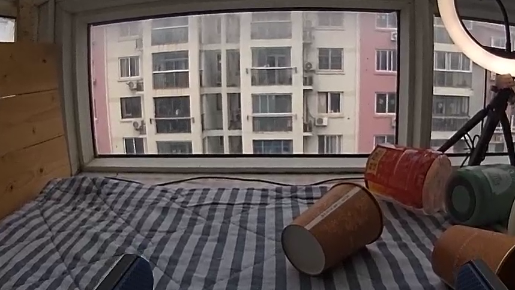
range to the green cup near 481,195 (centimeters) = 40
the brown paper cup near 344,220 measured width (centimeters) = 6
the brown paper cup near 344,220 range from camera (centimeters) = 34
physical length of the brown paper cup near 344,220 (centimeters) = 10
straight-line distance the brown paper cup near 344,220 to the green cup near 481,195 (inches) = 7
